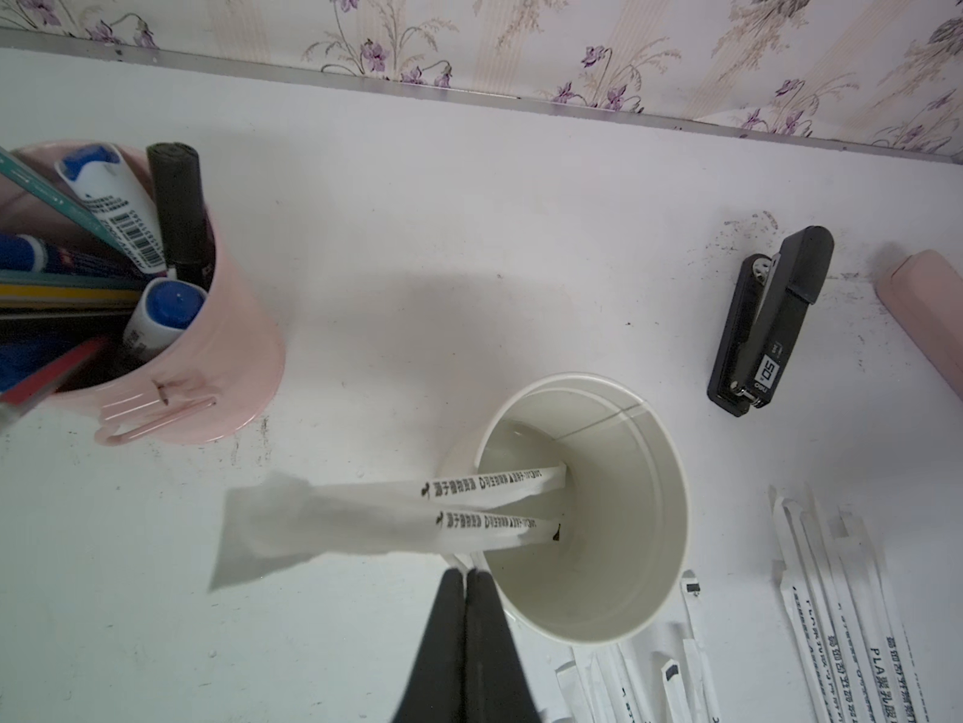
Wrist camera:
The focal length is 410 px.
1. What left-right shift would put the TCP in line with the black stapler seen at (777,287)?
With respect to the gripper tips, the lateral displacement of the black stapler is 9.2 inches to the right.
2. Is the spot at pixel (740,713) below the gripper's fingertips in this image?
Yes.
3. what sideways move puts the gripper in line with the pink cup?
The left/right displacement of the pink cup relative to the tool tip is 4.6 inches to the left.
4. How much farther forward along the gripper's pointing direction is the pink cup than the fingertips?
Looking down the gripper's axis, the fingertips are behind the pink cup by 3.1 inches.
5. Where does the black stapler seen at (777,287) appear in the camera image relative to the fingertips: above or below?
In the camera image, the black stapler seen at (777,287) is above the fingertips.
